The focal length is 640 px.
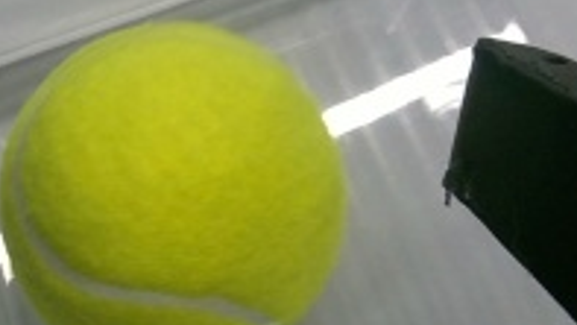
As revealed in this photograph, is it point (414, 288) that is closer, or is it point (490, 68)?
point (490, 68)

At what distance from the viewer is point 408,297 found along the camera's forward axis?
0.522 ft

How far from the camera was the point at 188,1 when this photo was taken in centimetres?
16.7

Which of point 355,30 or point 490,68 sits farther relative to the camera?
point 355,30

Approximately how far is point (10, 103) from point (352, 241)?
94 mm

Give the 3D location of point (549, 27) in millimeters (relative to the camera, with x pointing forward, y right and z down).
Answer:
(182, 67, -36)

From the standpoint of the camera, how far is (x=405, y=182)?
0.542 ft

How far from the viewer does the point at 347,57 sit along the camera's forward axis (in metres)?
0.171

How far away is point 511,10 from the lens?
0.595 ft

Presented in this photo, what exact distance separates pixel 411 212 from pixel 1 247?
10.0cm

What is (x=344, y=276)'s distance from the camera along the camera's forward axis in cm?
15.8

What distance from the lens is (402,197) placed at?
0.539 ft

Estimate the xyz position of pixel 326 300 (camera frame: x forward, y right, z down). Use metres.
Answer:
(0.156, 0.008, 0.032)

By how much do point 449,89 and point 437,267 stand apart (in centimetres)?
4.6

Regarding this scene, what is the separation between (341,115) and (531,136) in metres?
0.077

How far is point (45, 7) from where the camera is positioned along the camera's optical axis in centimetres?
16.2

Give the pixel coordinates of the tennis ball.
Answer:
[174,197]
